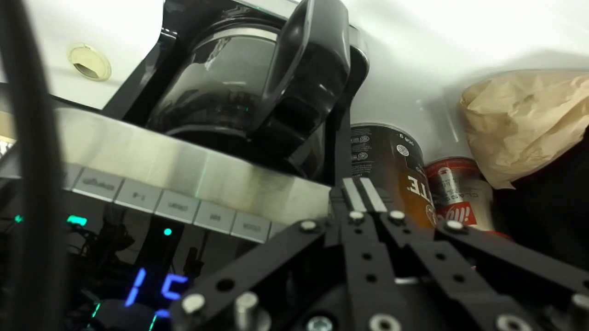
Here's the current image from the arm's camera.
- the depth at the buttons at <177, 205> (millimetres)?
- Approximately 150 millimetres.
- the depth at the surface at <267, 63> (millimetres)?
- Approximately 281 millimetres.
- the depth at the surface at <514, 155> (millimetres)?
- Approximately 382 millimetres.
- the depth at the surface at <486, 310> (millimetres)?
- Approximately 75 millimetres.
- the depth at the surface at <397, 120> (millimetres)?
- Approximately 446 millimetres.
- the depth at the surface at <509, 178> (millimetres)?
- Approximately 415 millimetres.
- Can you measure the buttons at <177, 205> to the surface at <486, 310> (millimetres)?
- ~122 millimetres
